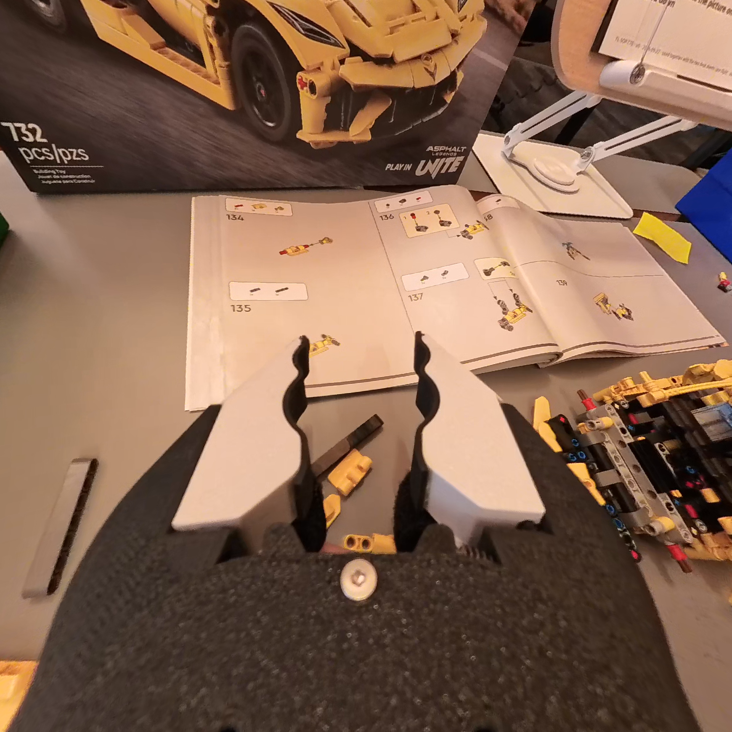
Along the viewing direction, how far away is the yellow connector at pixel (350, 471)? Report lengths in inches. Roughly is fine. Format: JSON
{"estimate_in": 7}
For this image, determine the depth of the surface at (198, 344). Report lengths in inches. Roughly is fine. Format: JSON
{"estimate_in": 8}
is the open instruction booklet at pixel (317, 257) closer than 5 in to the camera
Format: JSON
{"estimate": false}
Is the surface at (707, 267) more in the foreground than the surface at (429, 205)? Format: JSON
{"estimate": false}
